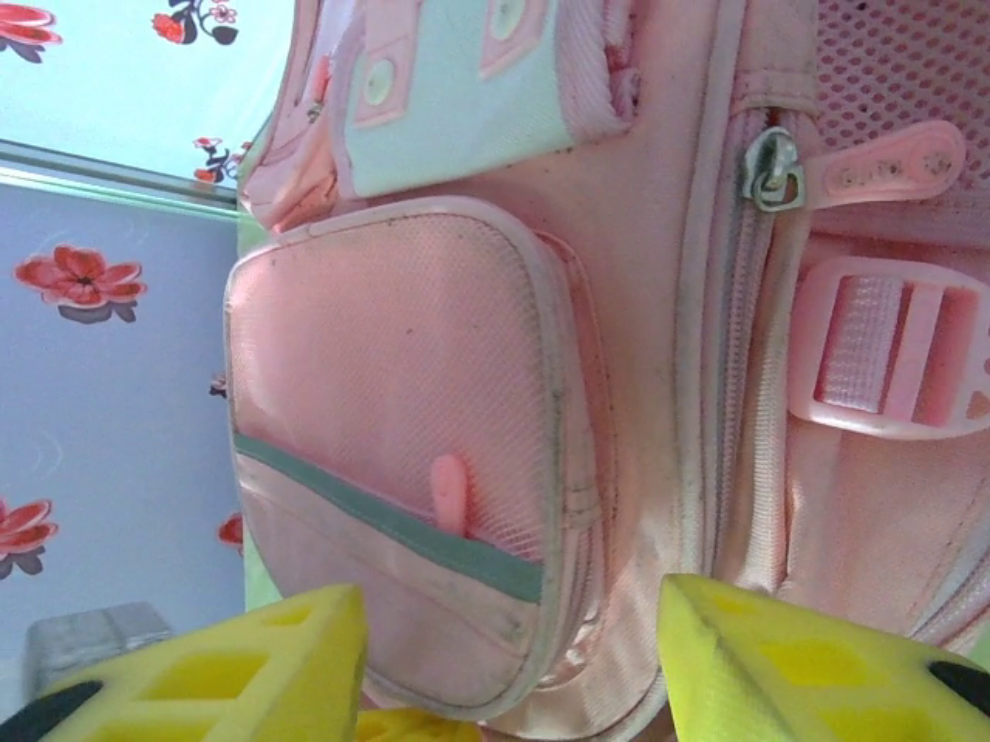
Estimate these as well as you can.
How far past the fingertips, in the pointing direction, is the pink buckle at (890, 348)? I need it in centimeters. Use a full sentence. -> The remaining forward travel before the fingers are even with the pink buckle at (890, 348) is 3 centimeters.
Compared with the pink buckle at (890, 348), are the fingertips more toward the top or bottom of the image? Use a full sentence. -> The fingertips are nearer the bottom of the image than the pink buckle at (890, 348).
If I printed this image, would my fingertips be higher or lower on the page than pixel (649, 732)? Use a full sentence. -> In the image, the fingertips appear higher than pixel (649, 732).
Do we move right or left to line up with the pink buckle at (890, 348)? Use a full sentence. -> For alignment with the pink buckle at (890, 348), the direction of travel is right.
